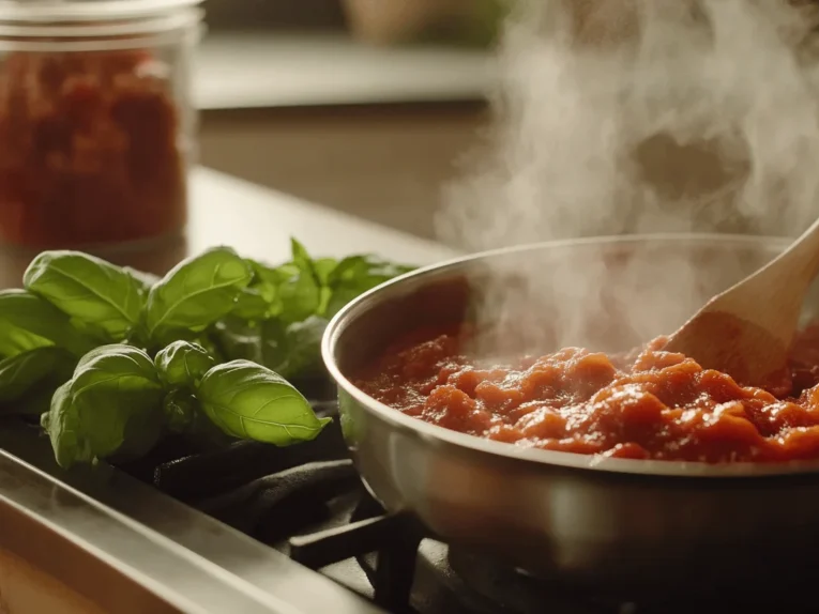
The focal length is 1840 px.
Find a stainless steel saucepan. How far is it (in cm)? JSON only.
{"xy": [701, 499], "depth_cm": 55.4}
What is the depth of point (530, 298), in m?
0.803
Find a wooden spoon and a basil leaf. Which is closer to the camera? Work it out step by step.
Wooden spoon: pixel (788, 277), depth ≈ 76.7 cm
Basil leaf: pixel (257, 405), depth ≈ 66.4 cm
Depths: 66.4 < 76.7
Closer: basil leaf
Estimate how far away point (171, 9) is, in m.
1.019
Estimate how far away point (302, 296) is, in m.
0.801
